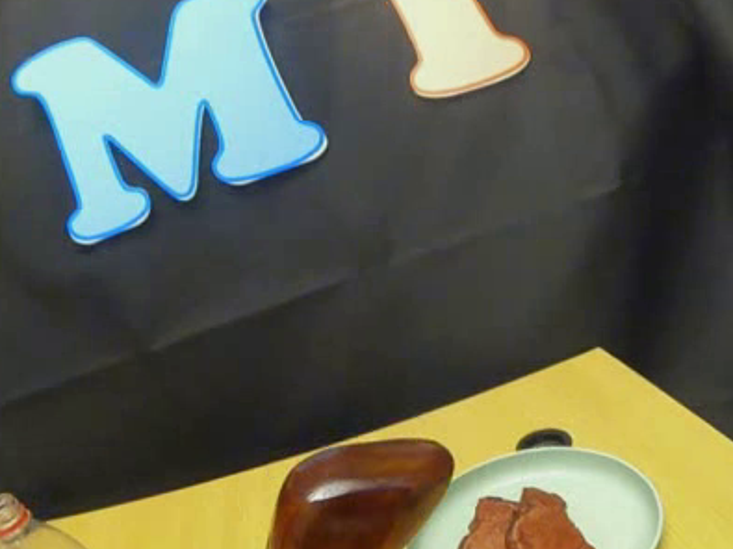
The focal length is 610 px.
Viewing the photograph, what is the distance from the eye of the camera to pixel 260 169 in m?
0.724

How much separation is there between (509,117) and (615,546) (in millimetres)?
557

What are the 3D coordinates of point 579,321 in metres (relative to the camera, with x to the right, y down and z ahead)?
(0.278, 0.065, 0.745)

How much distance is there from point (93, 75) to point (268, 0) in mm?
251

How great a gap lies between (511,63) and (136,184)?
50.6 centimetres

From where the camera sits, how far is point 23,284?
2.352 feet

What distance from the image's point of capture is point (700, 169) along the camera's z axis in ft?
2.144

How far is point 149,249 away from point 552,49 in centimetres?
59.3

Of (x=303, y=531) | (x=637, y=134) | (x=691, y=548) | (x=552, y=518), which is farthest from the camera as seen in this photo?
(x=637, y=134)

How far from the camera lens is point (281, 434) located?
770 millimetres

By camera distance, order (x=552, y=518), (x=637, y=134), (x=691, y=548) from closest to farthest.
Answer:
(x=691, y=548), (x=552, y=518), (x=637, y=134)

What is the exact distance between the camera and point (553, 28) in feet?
2.279

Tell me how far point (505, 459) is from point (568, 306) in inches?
12.17

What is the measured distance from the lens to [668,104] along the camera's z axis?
651 millimetres

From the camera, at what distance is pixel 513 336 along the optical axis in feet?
2.464

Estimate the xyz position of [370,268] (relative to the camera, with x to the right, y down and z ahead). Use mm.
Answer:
(5, -9, 738)

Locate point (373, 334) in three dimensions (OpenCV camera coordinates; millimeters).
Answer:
(10, 85, 752)

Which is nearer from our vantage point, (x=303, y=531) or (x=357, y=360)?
(x=303, y=531)

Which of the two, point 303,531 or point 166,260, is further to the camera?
point 166,260

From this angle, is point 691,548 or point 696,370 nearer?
point 691,548

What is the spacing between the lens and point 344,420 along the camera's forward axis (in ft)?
2.523

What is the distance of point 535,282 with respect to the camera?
2.425ft

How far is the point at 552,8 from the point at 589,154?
0.746 ft
